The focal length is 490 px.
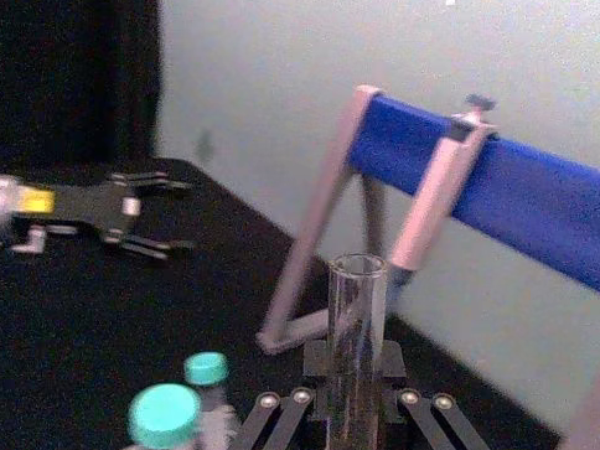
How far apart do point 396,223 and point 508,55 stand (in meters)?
0.23

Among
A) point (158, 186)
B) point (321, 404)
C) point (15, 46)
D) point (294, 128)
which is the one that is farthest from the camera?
point (15, 46)

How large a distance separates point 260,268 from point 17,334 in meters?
0.28

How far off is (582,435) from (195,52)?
0.84 meters

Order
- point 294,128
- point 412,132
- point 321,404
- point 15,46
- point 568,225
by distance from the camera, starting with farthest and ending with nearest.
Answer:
point 15,46
point 294,128
point 412,132
point 568,225
point 321,404

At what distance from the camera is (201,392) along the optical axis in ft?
0.99

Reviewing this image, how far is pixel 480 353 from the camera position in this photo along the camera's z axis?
1.684ft

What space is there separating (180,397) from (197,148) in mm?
736

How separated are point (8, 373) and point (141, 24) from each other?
75.3 cm

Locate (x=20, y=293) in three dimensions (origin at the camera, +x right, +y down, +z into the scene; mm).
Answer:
(-302, 73, 548)

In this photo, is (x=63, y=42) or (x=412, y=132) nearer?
(x=412, y=132)

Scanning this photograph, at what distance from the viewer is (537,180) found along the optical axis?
318 millimetres

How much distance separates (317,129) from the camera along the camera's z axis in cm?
66.5

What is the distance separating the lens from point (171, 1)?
94.0cm

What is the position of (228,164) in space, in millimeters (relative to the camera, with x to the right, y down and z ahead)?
(-125, -109, 874)

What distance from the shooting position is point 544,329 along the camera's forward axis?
0.45 metres

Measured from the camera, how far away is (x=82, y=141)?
1.04 m

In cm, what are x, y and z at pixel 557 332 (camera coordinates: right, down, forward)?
(23.9, 10.0, 44.3)

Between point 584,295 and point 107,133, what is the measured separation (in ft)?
3.14

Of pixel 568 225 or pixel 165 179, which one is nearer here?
pixel 568 225

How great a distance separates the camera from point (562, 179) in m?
0.31

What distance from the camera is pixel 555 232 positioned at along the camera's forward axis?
0.31 m

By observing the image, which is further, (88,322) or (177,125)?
(177,125)
